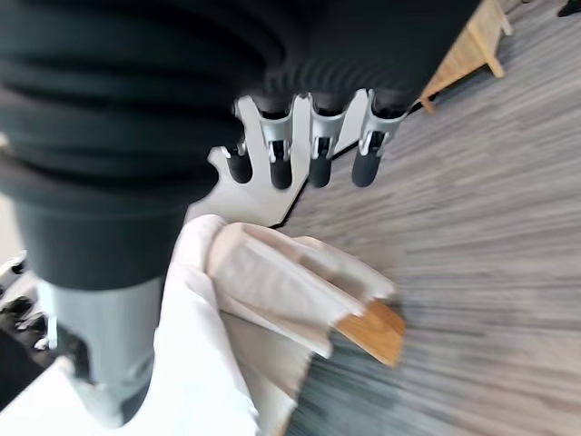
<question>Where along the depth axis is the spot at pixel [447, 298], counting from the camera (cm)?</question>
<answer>about 90.5 centimetres</answer>
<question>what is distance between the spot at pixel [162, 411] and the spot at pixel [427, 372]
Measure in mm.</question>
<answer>about 687 millimetres</answer>
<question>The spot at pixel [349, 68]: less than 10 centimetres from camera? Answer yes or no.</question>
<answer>yes</answer>
